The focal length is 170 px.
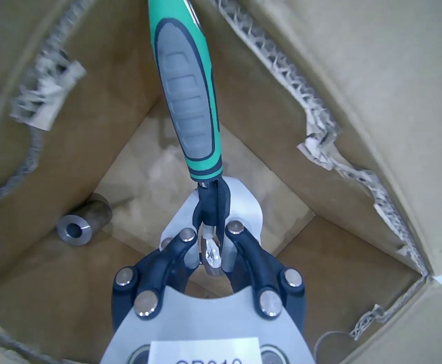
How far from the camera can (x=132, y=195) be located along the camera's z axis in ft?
0.760

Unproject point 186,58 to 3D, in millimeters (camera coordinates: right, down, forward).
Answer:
(-11, -48, 63)

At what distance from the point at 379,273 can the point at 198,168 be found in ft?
0.736

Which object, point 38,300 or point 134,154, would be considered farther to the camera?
point 134,154

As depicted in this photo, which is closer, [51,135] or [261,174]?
[51,135]

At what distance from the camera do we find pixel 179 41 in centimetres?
6.1

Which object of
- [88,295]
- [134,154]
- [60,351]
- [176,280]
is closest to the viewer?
[176,280]

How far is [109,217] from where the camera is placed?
0.230 m

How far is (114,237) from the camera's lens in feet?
0.800

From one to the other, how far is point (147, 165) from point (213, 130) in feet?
0.538

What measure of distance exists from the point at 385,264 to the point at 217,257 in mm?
190

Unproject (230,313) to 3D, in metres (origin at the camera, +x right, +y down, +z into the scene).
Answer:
(0.006, 0.046, 0.057)

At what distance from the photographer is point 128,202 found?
0.234m

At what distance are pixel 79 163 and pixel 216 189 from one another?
0.123 m

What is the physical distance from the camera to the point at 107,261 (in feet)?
0.682

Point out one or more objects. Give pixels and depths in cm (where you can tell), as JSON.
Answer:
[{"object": "short metal cylinder", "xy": [80, 222], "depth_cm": 18.2}, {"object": "cardboard box", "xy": [345, 85]}]

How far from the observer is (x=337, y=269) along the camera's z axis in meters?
0.203

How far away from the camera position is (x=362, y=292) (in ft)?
0.550
